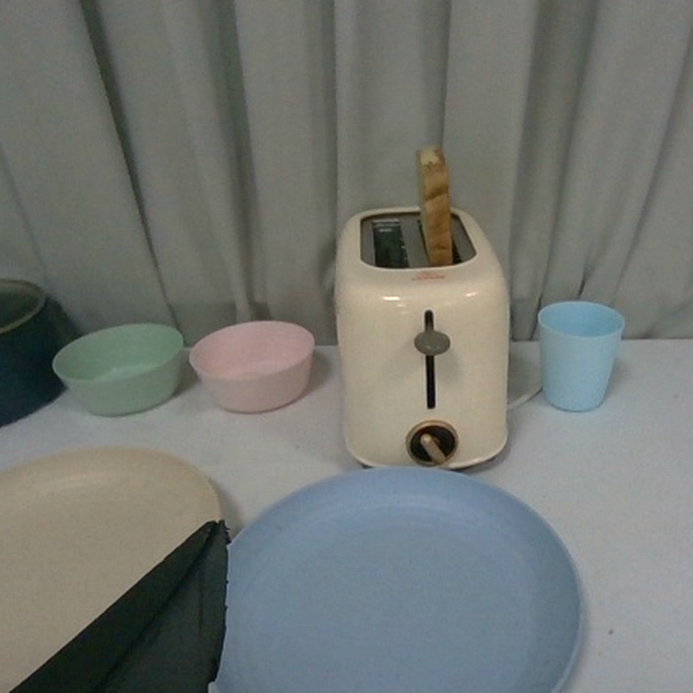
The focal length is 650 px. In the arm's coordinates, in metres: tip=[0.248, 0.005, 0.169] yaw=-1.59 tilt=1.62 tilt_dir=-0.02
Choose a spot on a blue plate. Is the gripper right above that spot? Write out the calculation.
Blue plate: at (395, 609)
Going straight down, the gripper lands: below the picture
Offset right in the picture ~ -0.027 m
Offset up in the picture ~ 0.215 m
Picture right, in the arm's axes = (cos(yaw), sin(yaw)) = (cos(-1.59), sin(-1.59)) = (-0.019, -1.000)
Picture up, in the arm's axes = (-sin(yaw), cos(yaw)) = (1.000, -0.019)
Move = offset right * picture right + offset up * picture up = -0.027 * (-0.019, -1.000) + 0.215 * (1.000, -0.019) = (0.216, 0.023) m
Goal = tip + move = (0.248, 0.005) + (0.216, 0.023) = (0.464, 0.028) m
Distance to move = sqrt(0.216**2 + 0.023**2) = 0.217 m
Lined up (within 0.02 m)? 0.217 >= 0.02, so no
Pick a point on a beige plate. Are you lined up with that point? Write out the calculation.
Beige plate: at (38, 568)
Going straight down, the gripper lands: below the picture
Offset right in the picture ~ -0.272 m
Offset up in the picture ~ 0.250 m
Picture right, in the arm's axes = (cos(yaw), sin(yaw)) = (cos(-1.59), sin(-1.59)) = (-0.019, -1.000)
Picture up, in the arm's axes = (-sin(yaw), cos(yaw)) = (1.000, -0.019)
Move = offset right * picture right + offset up * picture up = -0.272 * (-0.019, -1.000) + 0.250 * (1.000, -0.019) = (0.255, 0.267) m
Goal = tip + move = (0.248, 0.005) + (0.255, 0.267) = (0.503, 0.272) m
Distance to move = sqrt(0.255**2 + 0.267**2) = 0.369 m
Lined up (within 0.02 m)? 0.369 >= 0.02, so no
